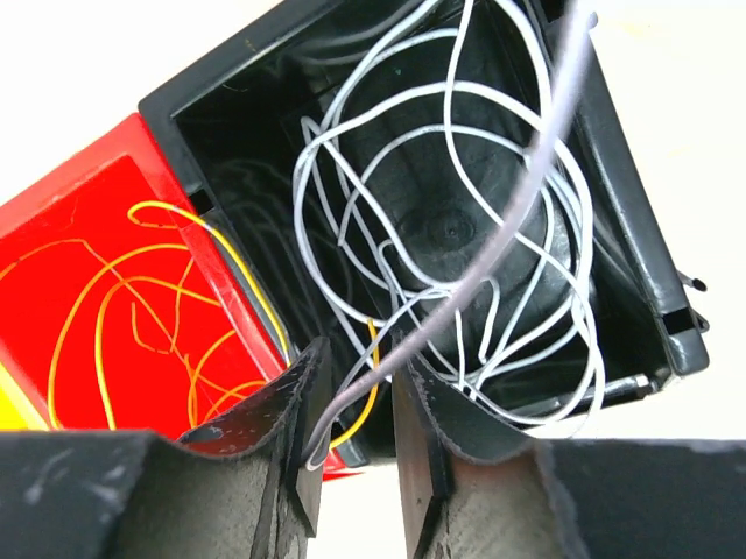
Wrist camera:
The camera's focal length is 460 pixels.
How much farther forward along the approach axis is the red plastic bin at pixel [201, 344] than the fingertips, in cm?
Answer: ~5.8 centimeters
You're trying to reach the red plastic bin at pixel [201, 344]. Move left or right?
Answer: left
